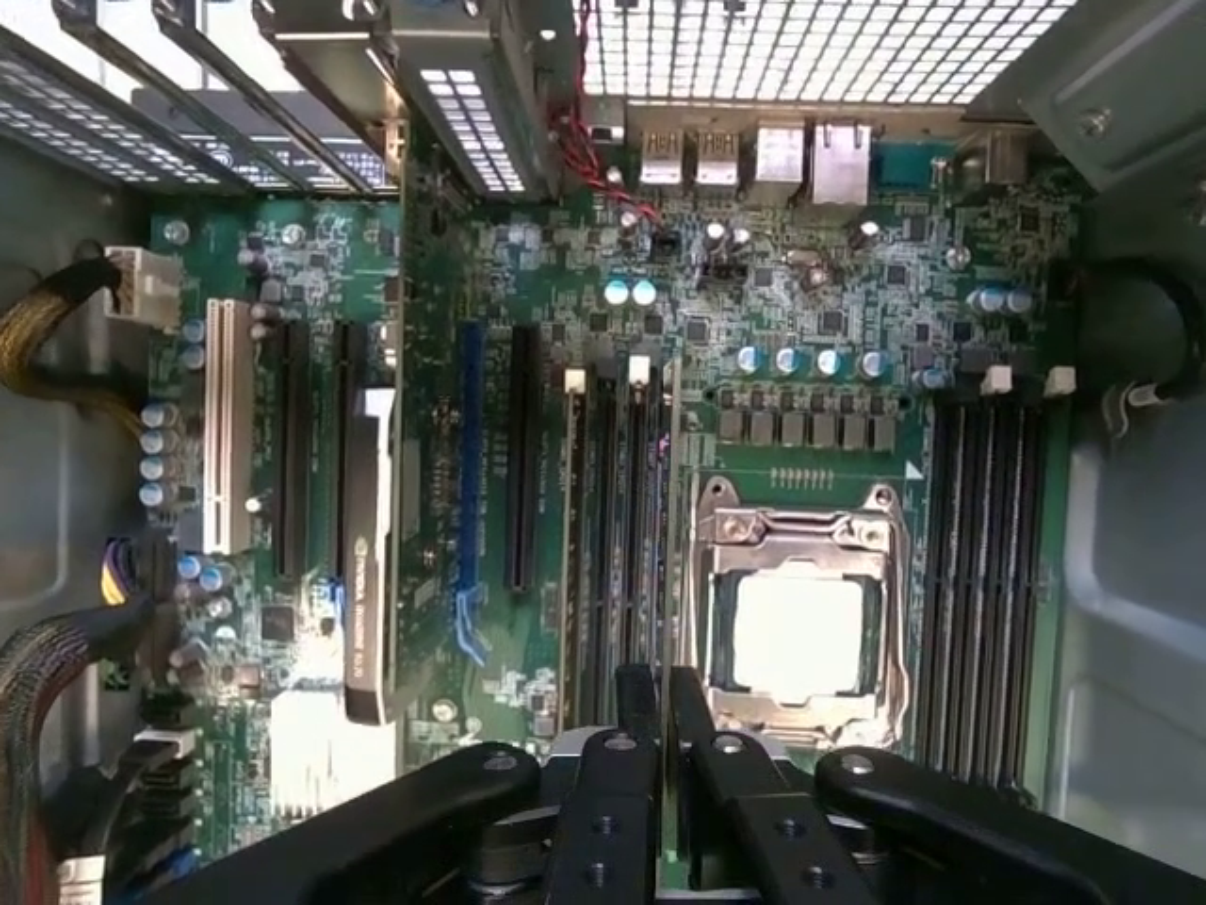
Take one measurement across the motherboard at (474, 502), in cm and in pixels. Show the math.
Real span ≈ 31.9 cm
Opposite edges: (149, 516), (1064, 479)
Span in the image = sqrt((1064 - 149)^2 + (516 - 479)^2) = 916 px
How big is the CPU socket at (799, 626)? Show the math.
Real span ≈ 8.1 cm
Opposite edges: (794, 746), (805, 510)
Span in the image = sqrt((805 - 794)^2 + (746 - 510)^2) = 236 px
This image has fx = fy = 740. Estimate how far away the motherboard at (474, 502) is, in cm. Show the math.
Distance from the camera = focal length * real span / span in the image = 740 * 31.9 / 916 = 25.8 cm
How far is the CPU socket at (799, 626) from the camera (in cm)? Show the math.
Distance from the camera = focal length * real span / span in the image = 740 * 8.1 / 236 = 25.4 cm
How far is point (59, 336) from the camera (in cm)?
22.1
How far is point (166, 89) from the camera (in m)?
0.17
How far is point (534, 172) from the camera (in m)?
0.23
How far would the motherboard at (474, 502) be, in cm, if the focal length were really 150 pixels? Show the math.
Distance from the camera = focal length * real span / span in the image = 150 * 31.9 / 916 = 5.2 cm
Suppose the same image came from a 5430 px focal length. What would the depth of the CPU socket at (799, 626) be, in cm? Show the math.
Distance from the camera = focal length * real span / span in the image = 5430 * 8.1 / 236 = 186.4 cm
